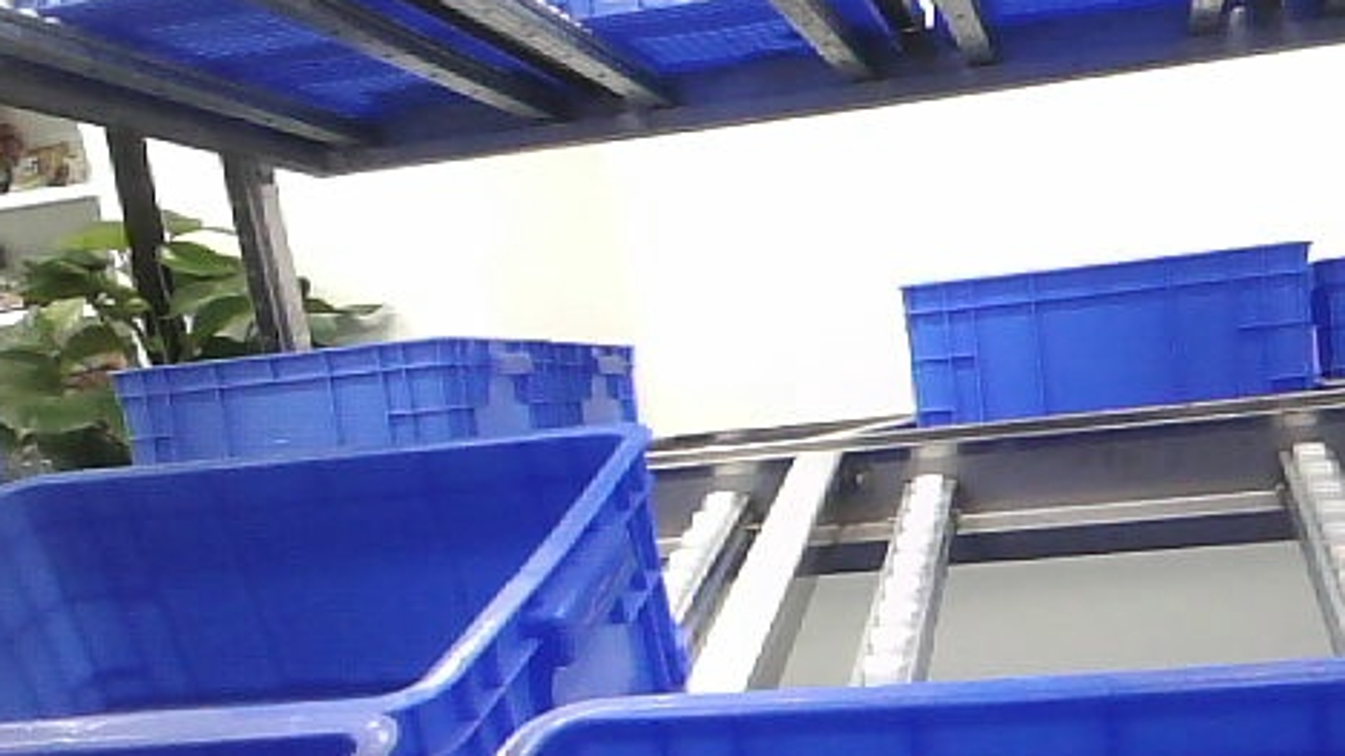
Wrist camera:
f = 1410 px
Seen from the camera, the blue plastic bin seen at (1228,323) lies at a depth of 151 centimetres.
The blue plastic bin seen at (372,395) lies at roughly 161 centimetres from the camera.
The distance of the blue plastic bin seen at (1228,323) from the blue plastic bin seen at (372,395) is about 95 centimetres.
